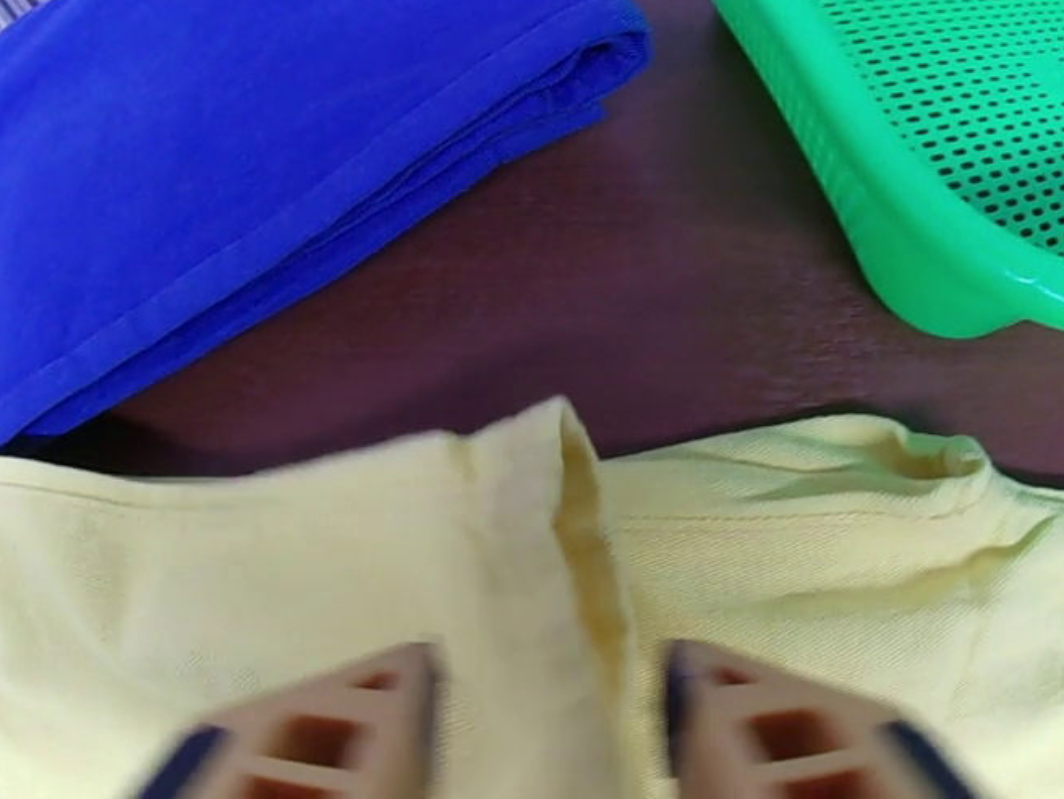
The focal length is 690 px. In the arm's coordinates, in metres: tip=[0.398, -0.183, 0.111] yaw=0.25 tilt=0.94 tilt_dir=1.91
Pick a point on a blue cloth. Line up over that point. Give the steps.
Blue cloth: at (224, 119)
Going straight down, the gripper lands at: (606, 647)
Gap right in the picture ~ -0.131 m
Gap up in the picture ~ 0.168 m
Picture right, in the arm's axes = (cos(yaw), sin(yaw)) = (cos(0.25), sin(0.25)) = (0.969, 0.247)
Picture up, in the arm's axes = (-sin(yaw), cos(yaw)) = (-0.247, 0.969)
Move = gap right * picture right + gap up * picture up = -0.131 * (0.969, 0.247) + 0.168 * (-0.247, 0.969) = (-0.168, 0.130) m
New position = tip + move = (0.398, -0.183) + (-0.168, 0.130) = (0.230, -0.053) m
Distance to move = sqrt((-0.168)**2 + 0.130**2) = 0.212 m
Lined up to begin with (within 0.02 m)? 0.212 >= 0.02, so no
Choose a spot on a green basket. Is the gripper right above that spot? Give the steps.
Green basket: at (980, 7)
Going straight down, the gripper lands at: (606, 647)
Gap right in the picture ~ 0.197 m
Gap up in the picture ~ 0.257 m
Picture right, in the arm's axes = (cos(yaw), sin(yaw)) = (cos(0.25), sin(0.25)) = (0.969, 0.247)
Picture up, in the arm's axes = (-sin(yaw), cos(yaw)) = (-0.247, 0.969)
Move = gap right * picture right + gap up * picture up = 0.197 * (0.969, 0.247) + 0.257 * (-0.247, 0.969) = (0.127, 0.298) m
New position = tip + move = (0.398, -0.183) + (0.127, 0.298) = (0.525, 0.115) m
Distance to move = sqrt(0.127**2 + 0.298**2) = 0.324 m
Lined up (within 0.02 m)? 0.324 >= 0.02, so no
